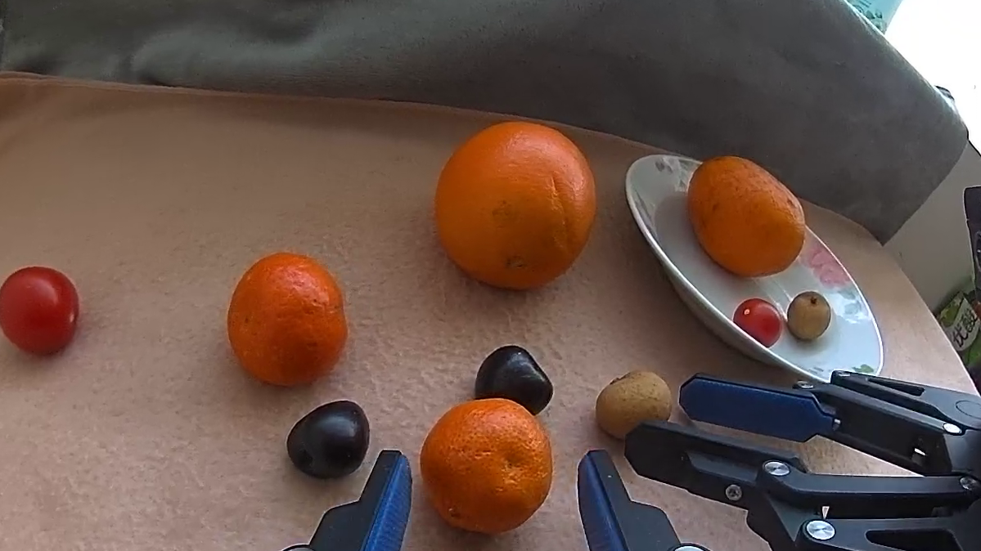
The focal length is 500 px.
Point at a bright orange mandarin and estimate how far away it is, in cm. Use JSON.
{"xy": [484, 460], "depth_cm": 12.3}
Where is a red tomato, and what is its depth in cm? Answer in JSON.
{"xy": [757, 316], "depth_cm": 21.7}
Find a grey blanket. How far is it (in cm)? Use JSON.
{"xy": [657, 24], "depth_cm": 23.5}
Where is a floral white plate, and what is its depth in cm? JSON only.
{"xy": [657, 180], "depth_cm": 27.2}
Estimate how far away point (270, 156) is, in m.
0.22
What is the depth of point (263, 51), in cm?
21.6
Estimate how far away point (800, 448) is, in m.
0.20
